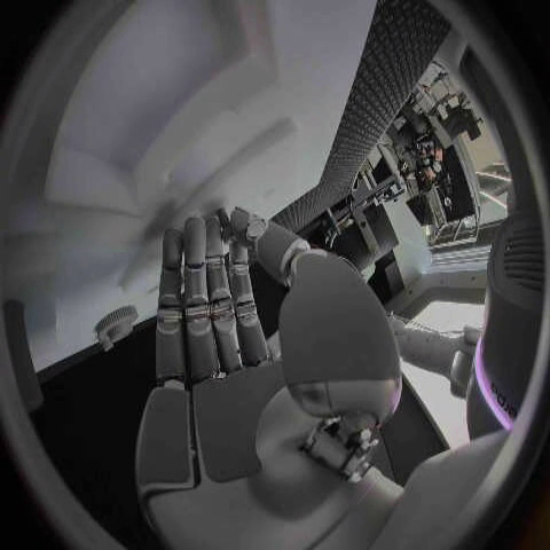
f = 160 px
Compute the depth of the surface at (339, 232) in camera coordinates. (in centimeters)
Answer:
It's 105.2 cm away.
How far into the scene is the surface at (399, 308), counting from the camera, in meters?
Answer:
Somewhere near 2.538 m.
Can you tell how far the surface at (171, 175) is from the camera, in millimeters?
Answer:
Approximately 62 mm.
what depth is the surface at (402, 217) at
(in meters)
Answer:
The surface at (402, 217) sits about 2.405 m away.
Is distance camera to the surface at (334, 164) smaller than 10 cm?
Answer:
no
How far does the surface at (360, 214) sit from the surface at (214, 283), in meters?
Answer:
~1.233 m
